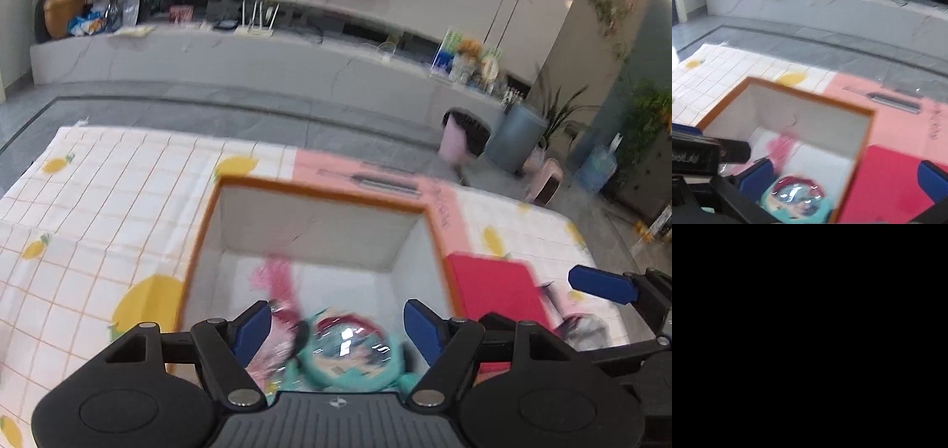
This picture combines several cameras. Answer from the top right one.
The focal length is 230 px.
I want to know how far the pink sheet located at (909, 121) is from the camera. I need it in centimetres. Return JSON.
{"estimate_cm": 42.1}
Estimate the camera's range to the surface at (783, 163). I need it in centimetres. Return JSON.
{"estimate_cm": 36.7}
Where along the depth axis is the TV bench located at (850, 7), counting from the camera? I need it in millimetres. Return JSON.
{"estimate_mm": 1504}
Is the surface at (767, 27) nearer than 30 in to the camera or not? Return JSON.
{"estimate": false}
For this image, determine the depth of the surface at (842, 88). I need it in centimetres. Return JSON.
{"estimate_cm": 50.1}
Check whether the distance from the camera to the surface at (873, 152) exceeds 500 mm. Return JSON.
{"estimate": false}
